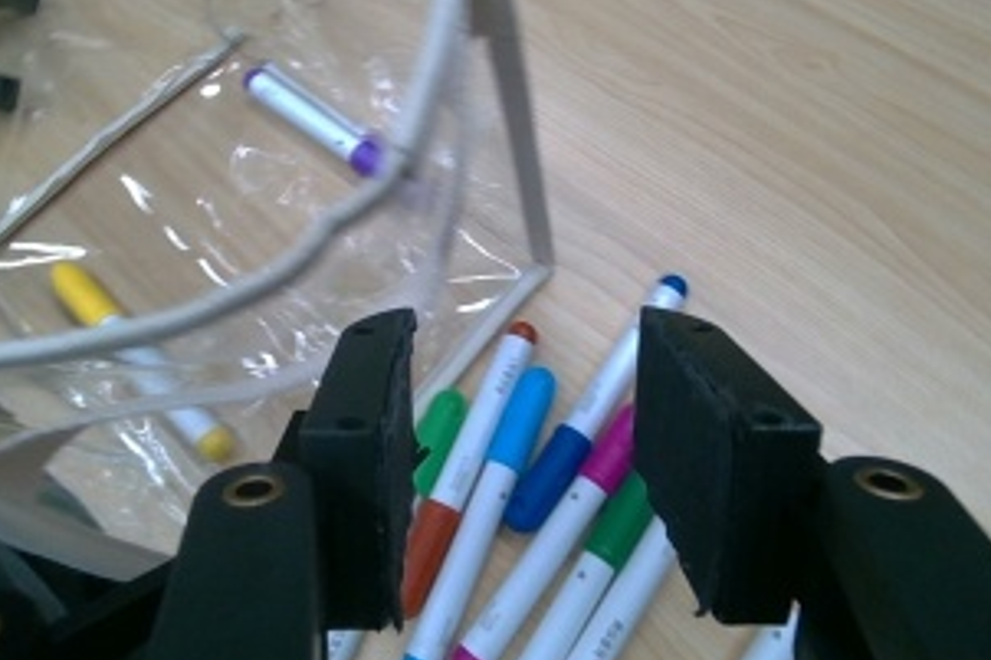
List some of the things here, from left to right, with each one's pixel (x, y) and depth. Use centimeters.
- yellow marker: [77, 287], 35.3 cm
- purple marker: [270, 87], 39.1 cm
- orange marker: [434, 527], 28.5 cm
- green marker: [438, 428], 30.3 cm
- blue marker: [536, 494], 28.9 cm

